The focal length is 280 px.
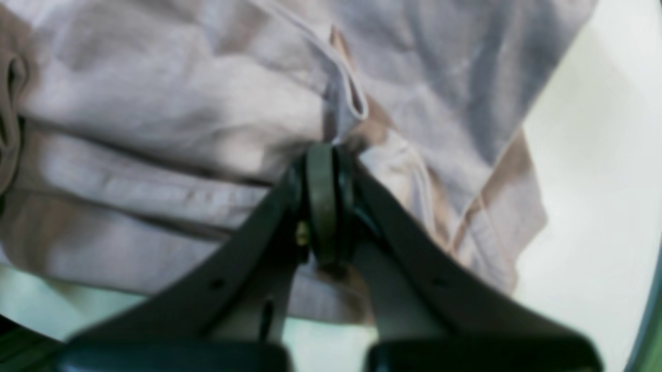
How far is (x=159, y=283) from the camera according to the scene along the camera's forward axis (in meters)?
0.120

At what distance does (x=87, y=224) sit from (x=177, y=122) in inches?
2.48

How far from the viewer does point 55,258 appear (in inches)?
4.80

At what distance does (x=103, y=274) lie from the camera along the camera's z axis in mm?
121

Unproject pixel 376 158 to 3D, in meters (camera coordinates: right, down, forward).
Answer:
(0.017, -0.011, 0.110)

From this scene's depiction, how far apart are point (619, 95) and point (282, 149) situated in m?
0.134

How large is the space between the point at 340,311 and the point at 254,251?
0.062 m

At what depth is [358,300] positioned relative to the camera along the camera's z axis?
0.374ft

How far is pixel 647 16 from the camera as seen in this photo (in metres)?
0.106

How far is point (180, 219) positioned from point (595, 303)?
0.585ft

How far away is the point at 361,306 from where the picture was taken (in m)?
0.114

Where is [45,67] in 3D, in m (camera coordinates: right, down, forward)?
(-0.118, -0.049, 0.114)

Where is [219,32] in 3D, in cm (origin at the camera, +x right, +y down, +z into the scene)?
(-4.4, -6.1, 11.2)

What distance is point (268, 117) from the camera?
4.35 inches

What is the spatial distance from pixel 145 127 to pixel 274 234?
0.256 feet

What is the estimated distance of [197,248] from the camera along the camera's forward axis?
11.9 cm

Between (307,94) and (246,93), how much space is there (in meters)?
0.024

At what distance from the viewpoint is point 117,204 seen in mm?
118
